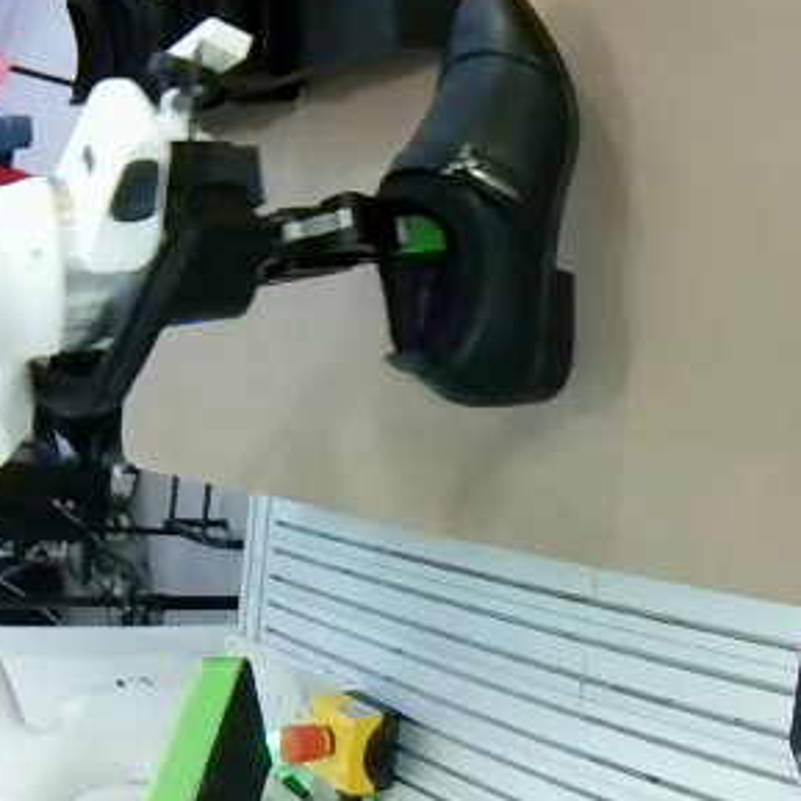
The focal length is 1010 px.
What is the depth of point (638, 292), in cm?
59.0
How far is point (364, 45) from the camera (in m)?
0.715
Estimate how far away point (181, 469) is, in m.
0.974
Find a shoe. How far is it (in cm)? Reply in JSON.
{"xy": [486, 309], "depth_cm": 53.8}
